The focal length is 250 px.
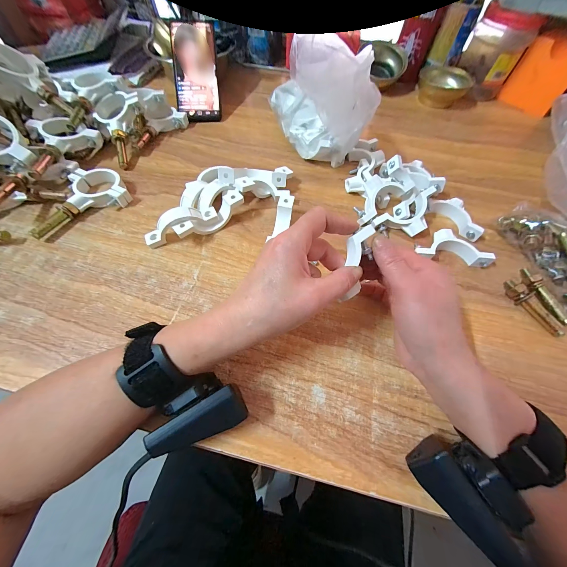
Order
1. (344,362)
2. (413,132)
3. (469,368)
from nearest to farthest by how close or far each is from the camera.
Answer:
(469,368), (344,362), (413,132)

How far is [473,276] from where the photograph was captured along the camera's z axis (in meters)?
0.290

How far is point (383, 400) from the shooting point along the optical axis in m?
0.220

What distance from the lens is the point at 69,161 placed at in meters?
0.353

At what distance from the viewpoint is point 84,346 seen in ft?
0.790

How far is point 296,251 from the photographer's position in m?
0.173

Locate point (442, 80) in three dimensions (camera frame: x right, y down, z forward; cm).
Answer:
(32.1, -40.9, 49.6)

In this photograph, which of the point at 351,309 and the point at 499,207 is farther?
the point at 499,207

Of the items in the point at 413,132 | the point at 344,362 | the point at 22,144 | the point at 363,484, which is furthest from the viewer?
the point at 413,132

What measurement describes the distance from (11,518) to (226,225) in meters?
0.296

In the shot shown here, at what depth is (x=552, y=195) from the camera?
29.2 centimetres

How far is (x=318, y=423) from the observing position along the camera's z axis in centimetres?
21.0

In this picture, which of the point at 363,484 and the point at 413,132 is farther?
the point at 413,132

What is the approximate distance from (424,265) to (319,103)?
0.242m

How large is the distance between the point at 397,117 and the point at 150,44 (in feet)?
1.592

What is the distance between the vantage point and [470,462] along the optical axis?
159 mm

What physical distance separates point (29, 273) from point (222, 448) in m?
0.287

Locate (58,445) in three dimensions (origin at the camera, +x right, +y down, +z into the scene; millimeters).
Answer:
(-142, 102, 155)

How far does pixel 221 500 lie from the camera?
40.4 centimetres

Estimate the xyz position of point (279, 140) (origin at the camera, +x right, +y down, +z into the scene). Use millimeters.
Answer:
(-7, -244, 420)

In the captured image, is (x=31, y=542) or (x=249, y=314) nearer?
(x=249, y=314)

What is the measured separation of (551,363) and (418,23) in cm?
60.8

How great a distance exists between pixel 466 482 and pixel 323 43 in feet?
1.295
